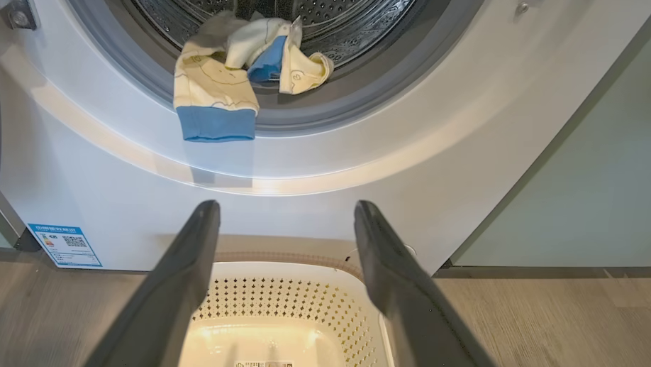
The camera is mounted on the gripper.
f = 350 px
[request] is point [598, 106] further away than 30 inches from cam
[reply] no
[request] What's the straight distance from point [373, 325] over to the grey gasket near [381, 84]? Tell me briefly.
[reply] About 11.4 inches apart.
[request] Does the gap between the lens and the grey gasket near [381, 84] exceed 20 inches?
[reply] no
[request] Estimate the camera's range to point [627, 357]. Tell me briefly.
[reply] 24.7 inches or so.
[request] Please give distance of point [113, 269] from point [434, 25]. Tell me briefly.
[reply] Straight line: 21.3 inches.
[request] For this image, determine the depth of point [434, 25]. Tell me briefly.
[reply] Roughly 11.4 inches from the viewpoint.
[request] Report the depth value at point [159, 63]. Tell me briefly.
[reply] It's 11.4 inches away.
